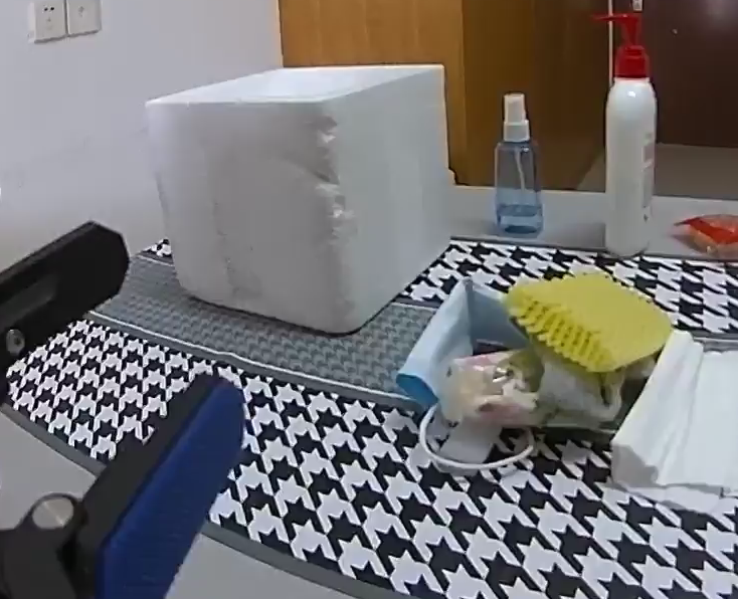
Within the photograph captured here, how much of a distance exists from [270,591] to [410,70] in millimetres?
373

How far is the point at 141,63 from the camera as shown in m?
1.32

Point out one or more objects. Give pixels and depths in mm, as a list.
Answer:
- folded white cloth (697, 422): 278 mm
- blue face mask (441, 339): 332 mm
- spray bottle (516, 167): 525 mm
- white foam box (296, 193): 389 mm

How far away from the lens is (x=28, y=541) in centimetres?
6.8

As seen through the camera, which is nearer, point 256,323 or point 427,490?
point 427,490

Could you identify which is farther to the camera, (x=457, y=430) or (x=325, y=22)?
(x=325, y=22)

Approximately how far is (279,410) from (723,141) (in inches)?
154.40

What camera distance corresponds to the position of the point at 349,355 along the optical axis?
0.40m

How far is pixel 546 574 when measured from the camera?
0.23 metres

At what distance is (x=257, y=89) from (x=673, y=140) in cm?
373.4

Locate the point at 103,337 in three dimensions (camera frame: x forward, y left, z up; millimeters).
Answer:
(457, 212, -36)

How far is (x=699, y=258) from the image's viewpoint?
1.503 ft

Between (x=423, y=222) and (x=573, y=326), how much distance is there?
9.11 inches

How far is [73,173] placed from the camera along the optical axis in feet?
4.05

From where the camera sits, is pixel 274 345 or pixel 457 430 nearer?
pixel 457 430

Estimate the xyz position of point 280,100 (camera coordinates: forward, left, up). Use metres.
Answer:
(0.368, 0.058, 0.121)

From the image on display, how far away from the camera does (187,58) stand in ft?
4.74

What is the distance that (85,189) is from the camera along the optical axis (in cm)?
127.1
